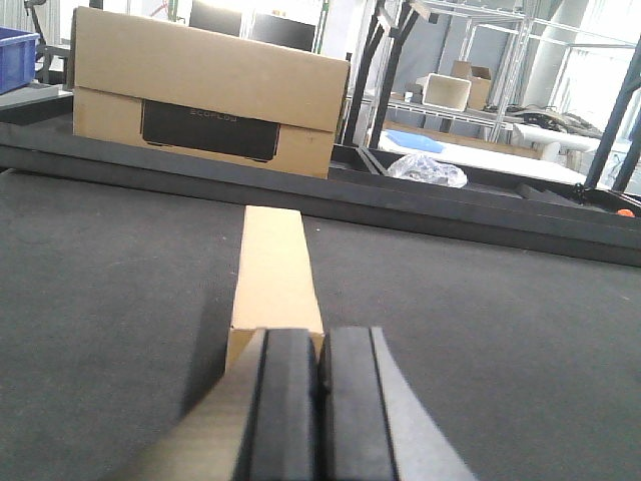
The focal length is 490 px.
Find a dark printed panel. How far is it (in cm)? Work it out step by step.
Position in the image: (208, 131)
Endpoints: (142, 120), (277, 143)
Apparent span = sqrt((277 - 142)^2 + (143 - 120)^2) = 137 px
Physical span: about 24.9 cm
Depth = focal length * physical span / apparent span = 490 * 24.9 / 137 = 89.1 cm
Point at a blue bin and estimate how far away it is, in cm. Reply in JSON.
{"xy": [15, 54], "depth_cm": 157.2}
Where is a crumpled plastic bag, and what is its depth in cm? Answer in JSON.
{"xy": [428, 168], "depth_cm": 178.7}
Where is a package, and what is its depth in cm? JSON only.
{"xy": [272, 266], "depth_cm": 36.2}
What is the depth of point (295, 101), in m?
0.921
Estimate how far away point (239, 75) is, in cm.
88.3
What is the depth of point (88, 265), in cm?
61.6
